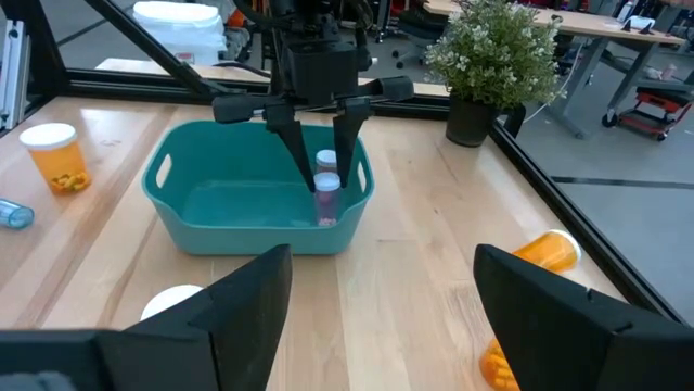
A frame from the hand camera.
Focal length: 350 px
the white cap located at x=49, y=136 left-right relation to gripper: left
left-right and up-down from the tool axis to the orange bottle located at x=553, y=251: 19.4 cm to the right; 11.8 cm down
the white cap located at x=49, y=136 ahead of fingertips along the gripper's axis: 25.7 cm
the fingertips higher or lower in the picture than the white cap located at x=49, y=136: lower
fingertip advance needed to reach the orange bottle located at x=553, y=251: 21.3 cm
